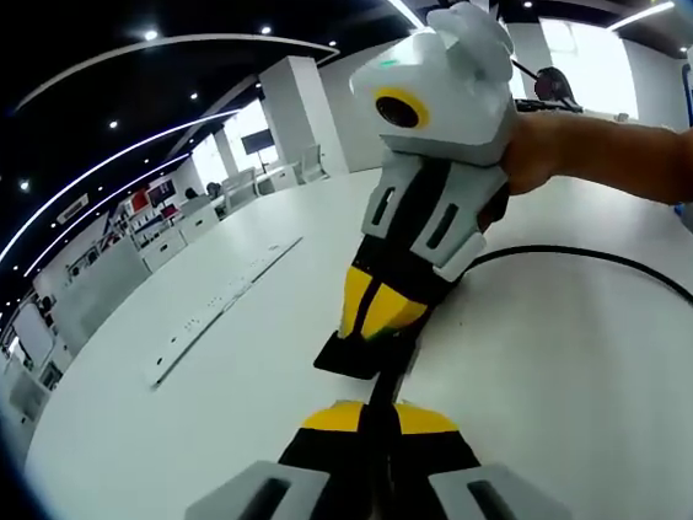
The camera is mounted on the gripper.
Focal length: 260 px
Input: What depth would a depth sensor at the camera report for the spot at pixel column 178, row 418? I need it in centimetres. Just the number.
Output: 15.0
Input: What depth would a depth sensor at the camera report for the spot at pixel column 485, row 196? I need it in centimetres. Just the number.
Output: 11.3
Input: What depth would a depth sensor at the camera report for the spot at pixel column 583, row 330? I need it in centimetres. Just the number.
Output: 10.5
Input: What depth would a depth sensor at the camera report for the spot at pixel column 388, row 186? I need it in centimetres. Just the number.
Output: 15.6
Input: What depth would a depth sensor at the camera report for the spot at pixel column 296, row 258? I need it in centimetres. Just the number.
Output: 33.5
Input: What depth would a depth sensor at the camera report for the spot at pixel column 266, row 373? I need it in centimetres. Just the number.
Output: 17.2
